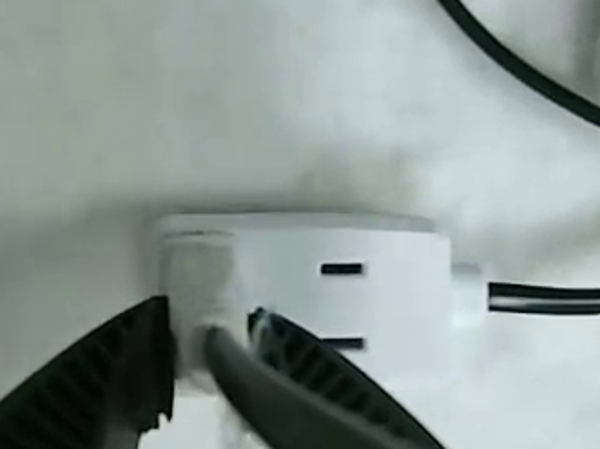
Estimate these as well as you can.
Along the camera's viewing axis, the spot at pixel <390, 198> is 13.4 cm out.
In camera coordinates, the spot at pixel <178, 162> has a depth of 12.9 cm.
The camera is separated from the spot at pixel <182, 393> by 12.7 cm.
